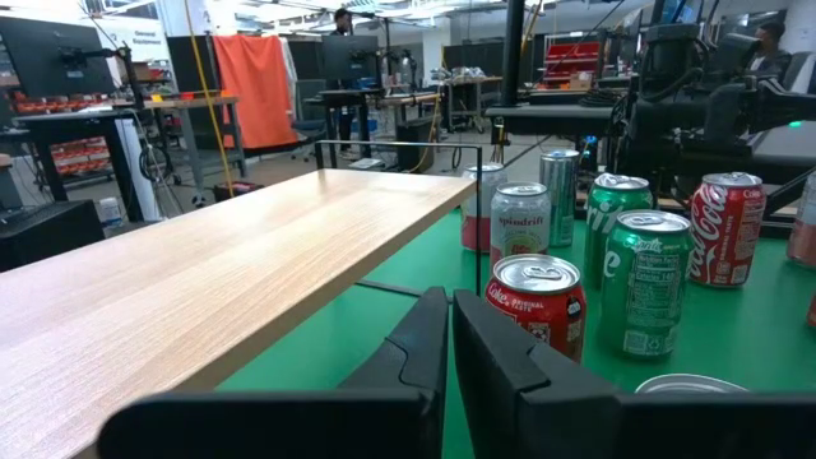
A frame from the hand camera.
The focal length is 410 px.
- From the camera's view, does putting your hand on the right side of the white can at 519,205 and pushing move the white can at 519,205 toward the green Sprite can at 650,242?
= no
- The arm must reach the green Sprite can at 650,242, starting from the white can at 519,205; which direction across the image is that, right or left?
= right
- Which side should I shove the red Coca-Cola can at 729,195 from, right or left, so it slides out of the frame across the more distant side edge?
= right
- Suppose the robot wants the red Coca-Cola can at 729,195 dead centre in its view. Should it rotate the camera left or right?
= right
